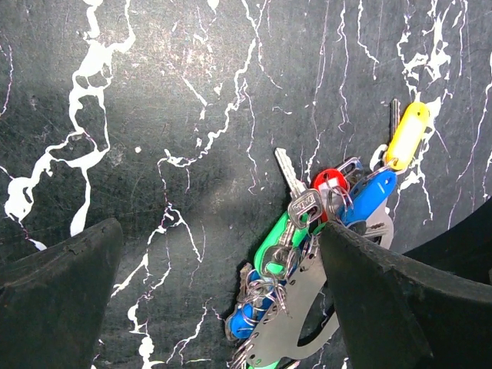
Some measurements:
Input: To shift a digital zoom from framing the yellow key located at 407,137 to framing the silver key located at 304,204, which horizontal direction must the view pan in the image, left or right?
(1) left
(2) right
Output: 1
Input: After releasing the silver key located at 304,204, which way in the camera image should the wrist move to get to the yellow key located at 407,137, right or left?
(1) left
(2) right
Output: 2
